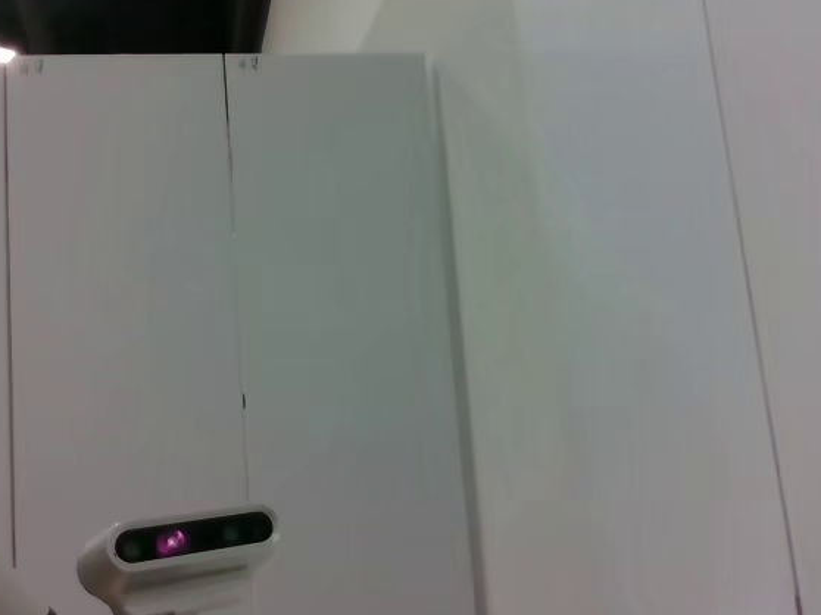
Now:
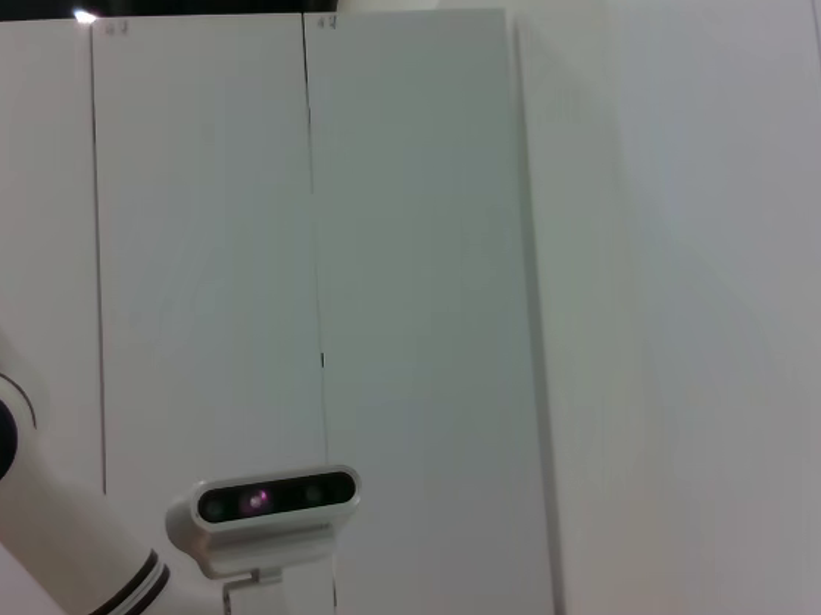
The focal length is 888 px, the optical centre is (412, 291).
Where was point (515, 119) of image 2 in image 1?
[436, 162]
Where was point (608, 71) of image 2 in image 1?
[524, 117]
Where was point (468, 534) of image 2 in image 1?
[393, 577]
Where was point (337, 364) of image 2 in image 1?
[260, 406]
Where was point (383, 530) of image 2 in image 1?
[306, 575]
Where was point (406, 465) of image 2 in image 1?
[330, 508]
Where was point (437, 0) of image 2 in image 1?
[360, 44]
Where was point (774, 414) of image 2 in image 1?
[684, 450]
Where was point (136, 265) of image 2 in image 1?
[49, 308]
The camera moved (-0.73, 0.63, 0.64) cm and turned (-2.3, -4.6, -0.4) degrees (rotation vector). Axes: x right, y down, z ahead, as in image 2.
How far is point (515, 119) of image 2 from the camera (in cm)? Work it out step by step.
In image 1: (436, 162)
Lens distortion: small
With the camera's turn undone = (436, 162) rotated by (2.3, 4.6, 0.4) degrees = (509, 125)
Parallax in x = 509 - 515 = -6 px, too small to triangulate
Depth by eye ≈ 141.1 cm
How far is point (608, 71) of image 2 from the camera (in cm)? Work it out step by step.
In image 1: (524, 117)
Lens distortion: small
With the camera's turn undone = (524, 117) rotated by (2.3, 4.6, 0.4) degrees = (600, 78)
Parallax in x = 600 - 608 = -8 px, too small to triangulate
Depth by eye ≈ 110.4 cm
